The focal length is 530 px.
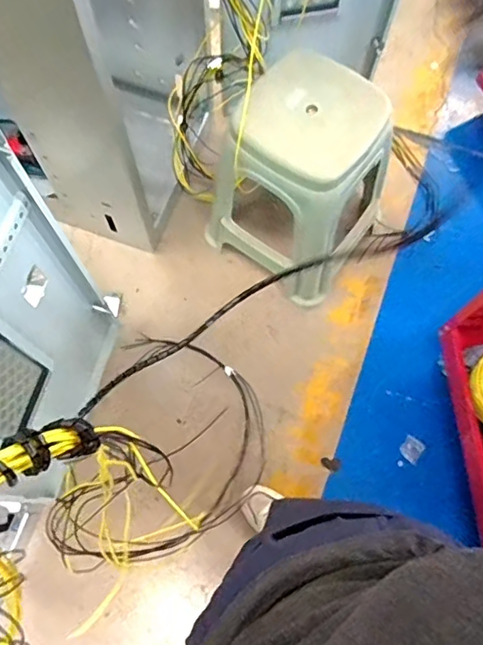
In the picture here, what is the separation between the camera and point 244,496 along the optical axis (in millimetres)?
1277

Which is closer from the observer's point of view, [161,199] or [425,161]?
[161,199]

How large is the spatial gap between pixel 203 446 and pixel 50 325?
478mm

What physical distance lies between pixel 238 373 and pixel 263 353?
0.315ft

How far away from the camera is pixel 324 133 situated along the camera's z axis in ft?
3.851

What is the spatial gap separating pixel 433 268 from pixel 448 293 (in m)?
0.087

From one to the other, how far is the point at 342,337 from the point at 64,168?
0.861m

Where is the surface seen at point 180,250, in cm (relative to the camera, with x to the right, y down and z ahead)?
(-18.0, -21.3, 158.5)

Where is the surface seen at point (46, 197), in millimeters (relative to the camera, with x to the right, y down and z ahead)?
(-554, -355, 1527)

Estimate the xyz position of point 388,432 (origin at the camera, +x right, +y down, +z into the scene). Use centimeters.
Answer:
(39.7, 29.7, 142.2)

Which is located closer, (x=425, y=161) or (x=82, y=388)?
(x=82, y=388)

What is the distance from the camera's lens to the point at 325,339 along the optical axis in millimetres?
1520

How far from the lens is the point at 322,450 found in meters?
1.395

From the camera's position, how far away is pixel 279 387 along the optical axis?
1440 mm

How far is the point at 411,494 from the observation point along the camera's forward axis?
134.9 centimetres

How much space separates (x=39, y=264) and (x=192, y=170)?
0.722 m

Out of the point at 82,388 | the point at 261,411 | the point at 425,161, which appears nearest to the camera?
the point at 82,388

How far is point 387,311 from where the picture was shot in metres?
1.564

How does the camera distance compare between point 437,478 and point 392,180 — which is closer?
point 437,478

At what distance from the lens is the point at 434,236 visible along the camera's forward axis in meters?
1.642

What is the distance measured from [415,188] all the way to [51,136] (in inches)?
43.23

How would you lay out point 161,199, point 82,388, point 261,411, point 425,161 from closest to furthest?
1. point 82,388
2. point 261,411
3. point 161,199
4. point 425,161

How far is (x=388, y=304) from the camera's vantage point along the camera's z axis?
157.0 centimetres
